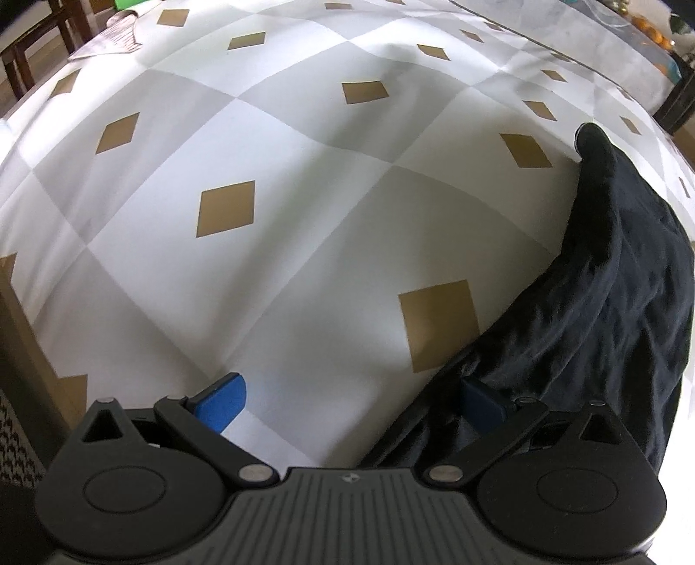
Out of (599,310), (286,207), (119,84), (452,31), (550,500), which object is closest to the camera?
(550,500)

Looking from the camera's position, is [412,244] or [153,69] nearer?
[412,244]

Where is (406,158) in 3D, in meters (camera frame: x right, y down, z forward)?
(0.042, -0.106, 0.224)

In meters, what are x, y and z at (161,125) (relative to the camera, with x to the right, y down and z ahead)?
(-0.176, -0.164, 0.233)

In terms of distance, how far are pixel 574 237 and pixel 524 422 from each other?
0.15 m

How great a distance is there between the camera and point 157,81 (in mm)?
252

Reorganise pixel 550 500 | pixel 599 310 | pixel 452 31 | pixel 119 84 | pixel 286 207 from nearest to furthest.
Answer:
pixel 550 500 → pixel 599 310 → pixel 286 207 → pixel 119 84 → pixel 452 31

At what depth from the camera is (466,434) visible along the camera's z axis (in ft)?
0.46

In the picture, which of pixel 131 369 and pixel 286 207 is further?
pixel 286 207

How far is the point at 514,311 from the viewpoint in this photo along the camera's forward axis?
0.16 m

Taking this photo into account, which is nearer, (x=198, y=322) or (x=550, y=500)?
(x=550, y=500)

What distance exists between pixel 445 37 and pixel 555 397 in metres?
0.53

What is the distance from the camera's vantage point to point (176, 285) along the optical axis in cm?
19.0

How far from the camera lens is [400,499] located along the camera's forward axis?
5.3 cm

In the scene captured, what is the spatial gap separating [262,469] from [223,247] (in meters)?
0.17

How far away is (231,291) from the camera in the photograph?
0.18 metres

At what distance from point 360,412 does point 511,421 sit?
0.08 metres

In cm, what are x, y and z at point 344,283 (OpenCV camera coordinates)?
(-0.3, -1.0, 17.9)

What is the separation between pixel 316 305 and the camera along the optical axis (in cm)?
17.4

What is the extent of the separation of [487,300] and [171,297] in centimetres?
19.2

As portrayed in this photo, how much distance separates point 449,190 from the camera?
20.7 centimetres

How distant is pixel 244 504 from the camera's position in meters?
0.05
